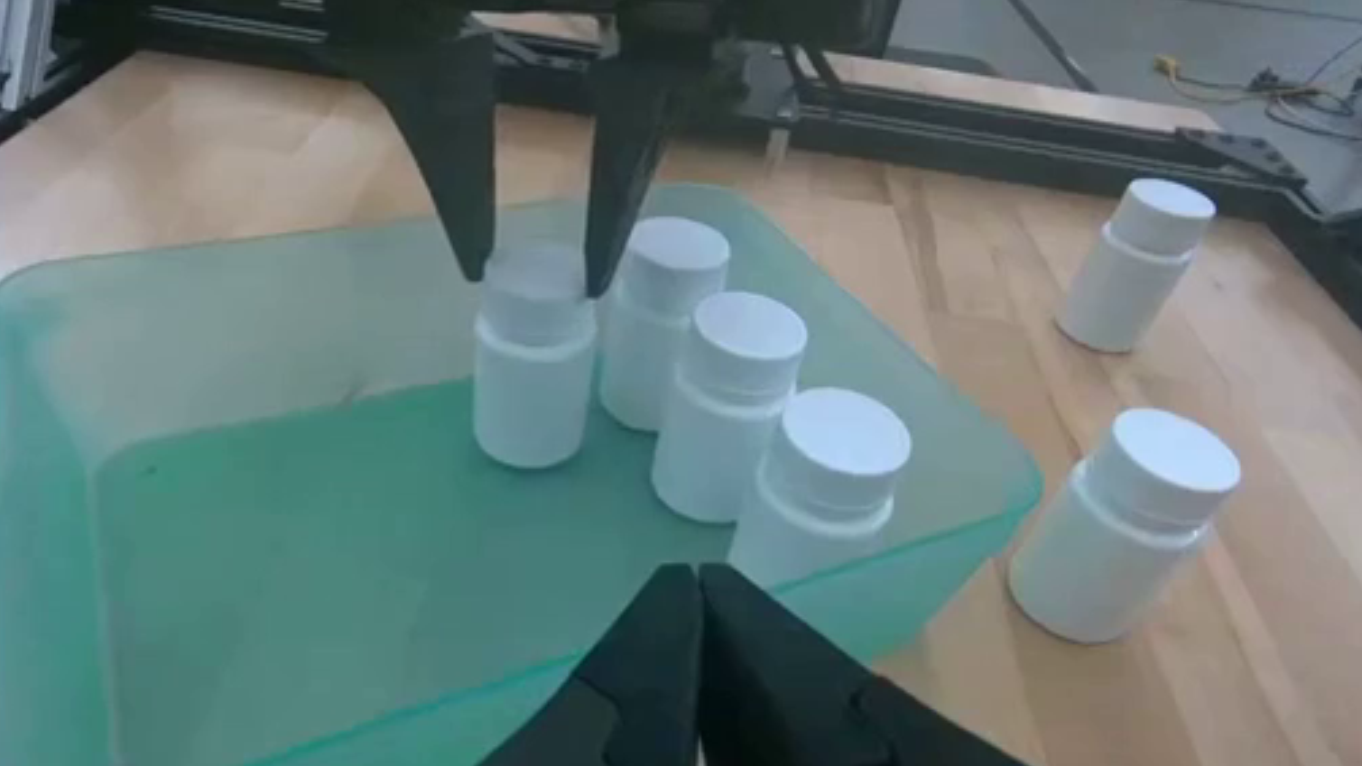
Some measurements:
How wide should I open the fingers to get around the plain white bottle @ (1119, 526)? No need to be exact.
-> 4 cm
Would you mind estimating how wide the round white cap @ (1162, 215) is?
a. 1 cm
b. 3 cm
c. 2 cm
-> b
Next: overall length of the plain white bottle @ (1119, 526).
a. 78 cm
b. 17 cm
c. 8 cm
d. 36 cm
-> c
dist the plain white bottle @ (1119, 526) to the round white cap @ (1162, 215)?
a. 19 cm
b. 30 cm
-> a
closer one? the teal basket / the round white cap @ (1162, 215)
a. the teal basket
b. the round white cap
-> a
